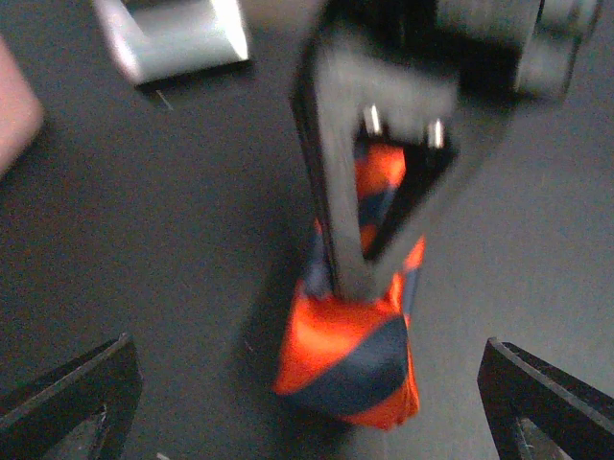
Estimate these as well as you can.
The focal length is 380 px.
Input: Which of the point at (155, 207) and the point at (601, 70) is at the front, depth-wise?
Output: point at (155, 207)
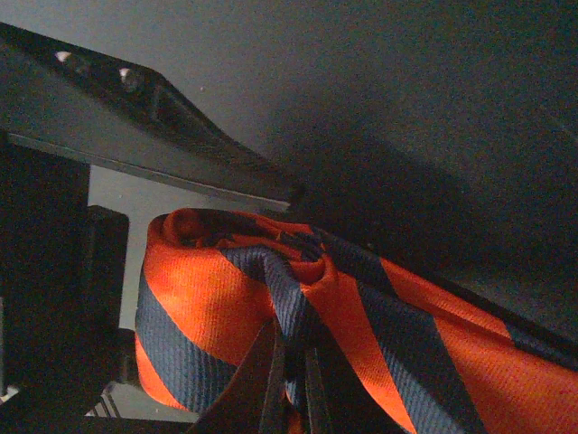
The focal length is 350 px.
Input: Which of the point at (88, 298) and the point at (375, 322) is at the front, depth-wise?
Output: point at (375, 322)
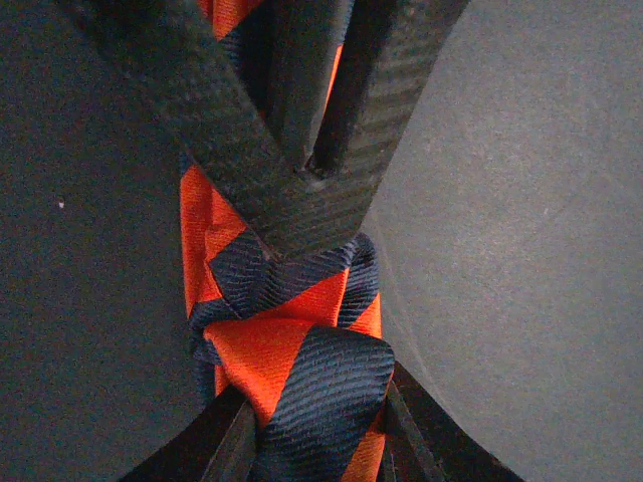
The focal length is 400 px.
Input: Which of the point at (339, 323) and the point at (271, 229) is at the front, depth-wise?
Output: point at (271, 229)
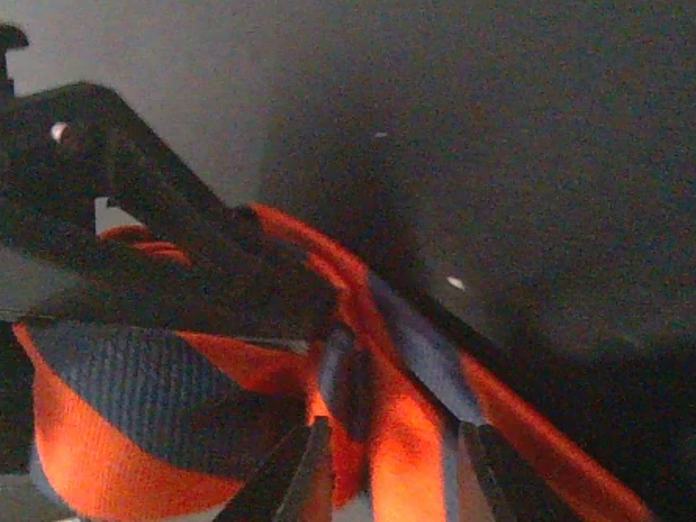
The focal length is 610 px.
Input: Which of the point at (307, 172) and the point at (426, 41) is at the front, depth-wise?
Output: point at (426, 41)
